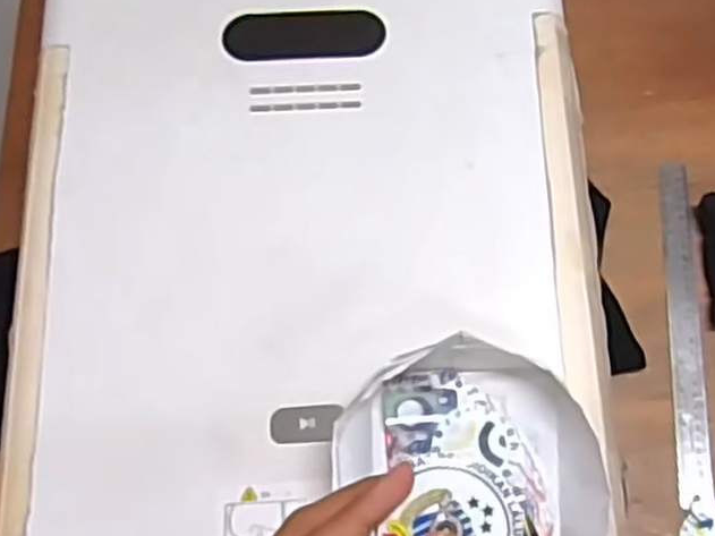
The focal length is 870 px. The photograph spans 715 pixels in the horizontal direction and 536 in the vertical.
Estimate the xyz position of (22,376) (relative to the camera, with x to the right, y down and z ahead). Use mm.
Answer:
(-221, 74, 620)

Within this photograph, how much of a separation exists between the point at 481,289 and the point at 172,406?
221 millimetres

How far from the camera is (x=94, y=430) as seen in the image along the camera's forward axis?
59.6 cm

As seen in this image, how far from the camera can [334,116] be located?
0.67 metres

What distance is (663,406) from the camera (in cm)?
72.5

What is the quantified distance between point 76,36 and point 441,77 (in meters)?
0.28

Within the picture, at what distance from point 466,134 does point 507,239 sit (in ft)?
0.29

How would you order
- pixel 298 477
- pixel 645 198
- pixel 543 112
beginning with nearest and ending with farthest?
pixel 298 477 < pixel 543 112 < pixel 645 198

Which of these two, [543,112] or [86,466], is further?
[543,112]

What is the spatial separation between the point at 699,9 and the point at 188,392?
654mm

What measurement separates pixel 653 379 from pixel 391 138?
31.2 cm

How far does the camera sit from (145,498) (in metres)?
0.58

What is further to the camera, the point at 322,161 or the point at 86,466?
the point at 322,161

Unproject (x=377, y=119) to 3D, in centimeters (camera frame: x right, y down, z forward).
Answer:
(1.7, -11.0, 66.0)

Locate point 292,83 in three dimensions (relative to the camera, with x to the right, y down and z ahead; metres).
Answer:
(-0.046, -0.139, 0.678)

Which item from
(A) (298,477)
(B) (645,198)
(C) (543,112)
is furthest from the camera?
(B) (645,198)

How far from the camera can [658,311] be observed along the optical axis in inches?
29.61

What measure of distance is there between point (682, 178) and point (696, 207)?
0.04 metres

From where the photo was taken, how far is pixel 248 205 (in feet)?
2.12

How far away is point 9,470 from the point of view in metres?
0.60

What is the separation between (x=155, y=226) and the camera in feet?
2.11

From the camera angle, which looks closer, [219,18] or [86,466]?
[86,466]

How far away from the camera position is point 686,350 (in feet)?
2.41
